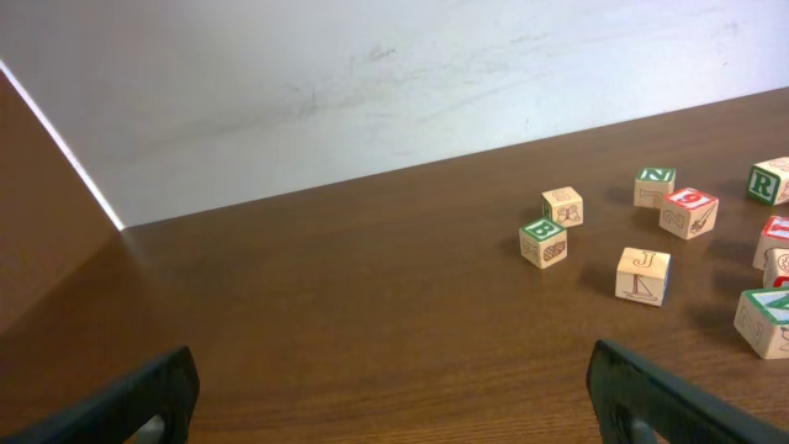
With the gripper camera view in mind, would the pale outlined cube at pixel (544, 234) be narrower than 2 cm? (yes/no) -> No
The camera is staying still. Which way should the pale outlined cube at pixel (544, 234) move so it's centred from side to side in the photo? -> left
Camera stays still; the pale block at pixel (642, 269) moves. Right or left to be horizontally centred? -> left
